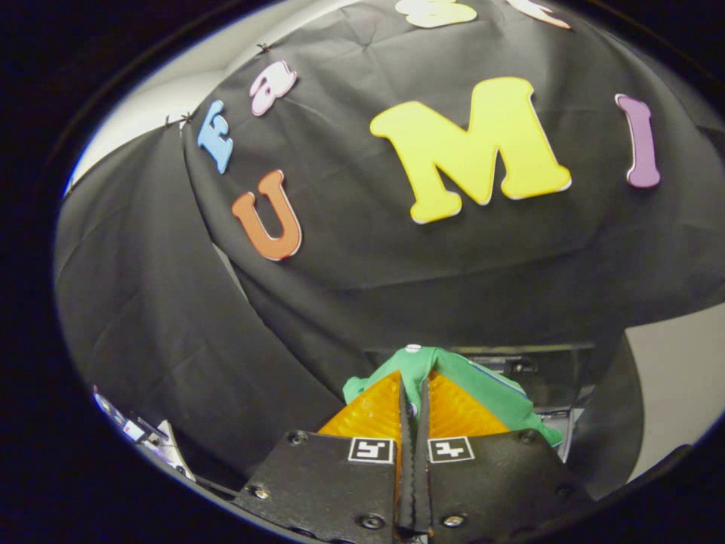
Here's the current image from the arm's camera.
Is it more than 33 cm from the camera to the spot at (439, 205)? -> yep
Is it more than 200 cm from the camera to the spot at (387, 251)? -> nope
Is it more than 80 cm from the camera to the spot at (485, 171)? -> nope
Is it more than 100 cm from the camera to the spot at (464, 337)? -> nope
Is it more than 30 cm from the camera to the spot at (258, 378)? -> yep
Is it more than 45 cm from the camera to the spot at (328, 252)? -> yep
